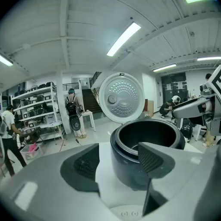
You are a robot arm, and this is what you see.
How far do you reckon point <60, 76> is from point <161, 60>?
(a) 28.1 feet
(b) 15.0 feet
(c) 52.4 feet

(b) 15.0 feet

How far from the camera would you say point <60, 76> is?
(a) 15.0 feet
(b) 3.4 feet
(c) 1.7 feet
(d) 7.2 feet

(d) 7.2 feet

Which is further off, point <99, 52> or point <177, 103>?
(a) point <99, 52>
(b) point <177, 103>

(b) point <177, 103>

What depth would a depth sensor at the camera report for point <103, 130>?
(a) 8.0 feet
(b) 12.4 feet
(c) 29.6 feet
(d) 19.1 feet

(a) 8.0 feet

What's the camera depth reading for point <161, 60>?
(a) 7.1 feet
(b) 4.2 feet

(a) 7.1 feet

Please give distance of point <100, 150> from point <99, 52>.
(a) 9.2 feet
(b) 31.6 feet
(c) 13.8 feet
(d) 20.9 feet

(a) 9.2 feet

